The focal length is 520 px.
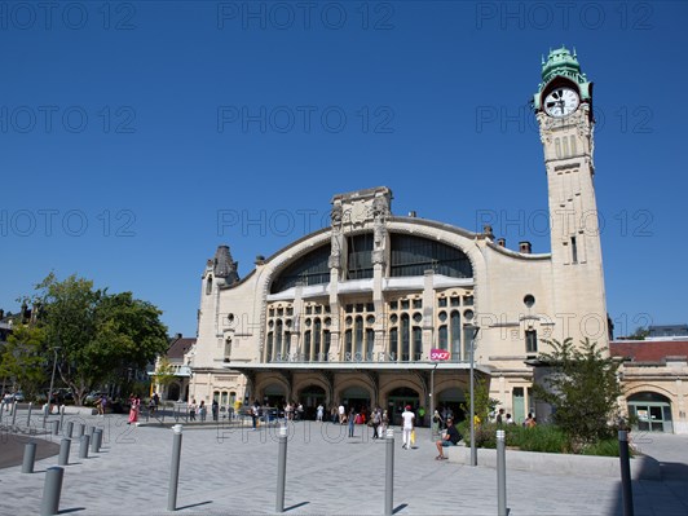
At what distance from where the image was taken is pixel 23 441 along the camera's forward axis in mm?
20999

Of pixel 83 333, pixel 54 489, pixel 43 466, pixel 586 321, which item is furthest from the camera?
pixel 83 333

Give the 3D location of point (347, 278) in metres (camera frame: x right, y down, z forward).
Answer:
(0.30, 1.90, 47.97)

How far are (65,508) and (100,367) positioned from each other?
35.4m

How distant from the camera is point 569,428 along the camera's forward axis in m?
18.0

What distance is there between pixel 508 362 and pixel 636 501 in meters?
26.1

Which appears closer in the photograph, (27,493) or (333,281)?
(27,493)

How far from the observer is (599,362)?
18.7 meters

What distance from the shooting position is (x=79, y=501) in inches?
408

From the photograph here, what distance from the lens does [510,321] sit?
125 ft

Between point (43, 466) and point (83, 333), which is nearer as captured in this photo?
point (43, 466)

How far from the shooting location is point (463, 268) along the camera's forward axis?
43.1m

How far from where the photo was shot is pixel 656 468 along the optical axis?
15038mm

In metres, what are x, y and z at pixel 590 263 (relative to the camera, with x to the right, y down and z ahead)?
(16.83, 0.36, 35.75)

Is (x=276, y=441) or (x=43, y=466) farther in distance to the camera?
(x=276, y=441)

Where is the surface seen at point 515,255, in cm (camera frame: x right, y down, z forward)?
(1284, -19, 3922)

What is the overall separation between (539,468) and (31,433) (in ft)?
71.5

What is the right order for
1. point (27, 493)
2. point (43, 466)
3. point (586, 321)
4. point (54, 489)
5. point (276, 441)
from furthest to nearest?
point (586, 321) > point (276, 441) > point (43, 466) > point (27, 493) > point (54, 489)

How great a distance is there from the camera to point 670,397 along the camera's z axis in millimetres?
36092

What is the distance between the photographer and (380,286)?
44.4 metres

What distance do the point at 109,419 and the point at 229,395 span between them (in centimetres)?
1815

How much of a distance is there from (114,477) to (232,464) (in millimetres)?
3998

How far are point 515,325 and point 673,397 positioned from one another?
11.4 meters
